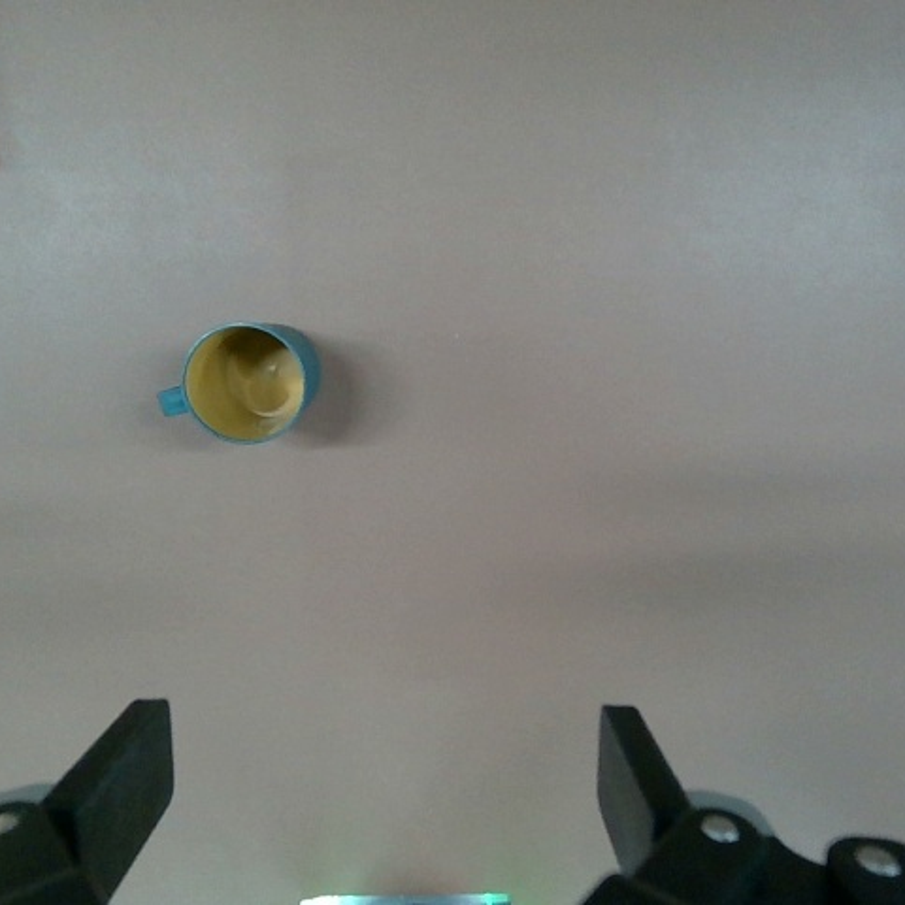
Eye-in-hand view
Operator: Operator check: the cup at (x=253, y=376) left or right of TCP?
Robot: Left
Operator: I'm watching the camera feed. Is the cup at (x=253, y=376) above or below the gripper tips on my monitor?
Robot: Above
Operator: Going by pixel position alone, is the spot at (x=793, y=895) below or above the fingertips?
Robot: Below
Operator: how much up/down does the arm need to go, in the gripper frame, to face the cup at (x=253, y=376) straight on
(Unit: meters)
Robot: Up 0.074 metres
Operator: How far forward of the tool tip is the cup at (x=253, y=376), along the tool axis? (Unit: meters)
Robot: 0.418 metres
